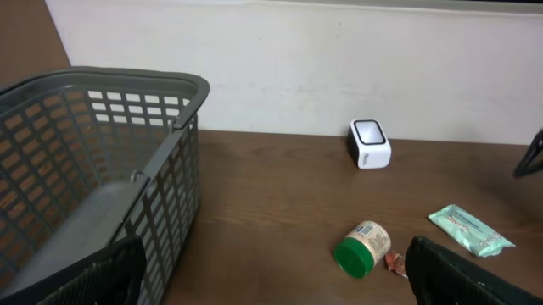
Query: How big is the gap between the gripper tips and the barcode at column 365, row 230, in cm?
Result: 43.4cm
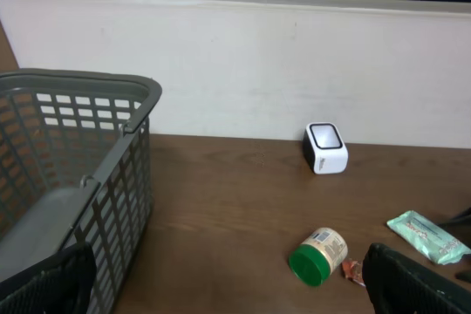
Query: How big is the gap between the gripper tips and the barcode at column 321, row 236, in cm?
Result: 43.4cm
